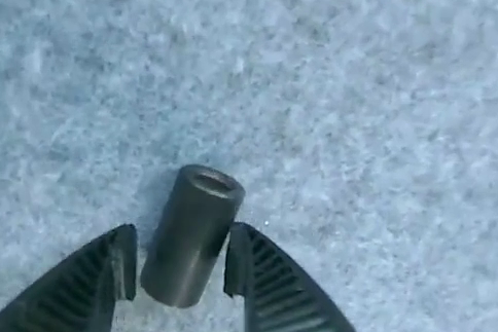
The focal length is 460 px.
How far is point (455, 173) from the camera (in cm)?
13.1
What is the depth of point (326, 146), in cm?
12.9
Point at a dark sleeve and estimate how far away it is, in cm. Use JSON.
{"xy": [191, 234], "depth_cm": 11.4}
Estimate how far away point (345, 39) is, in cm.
12.0
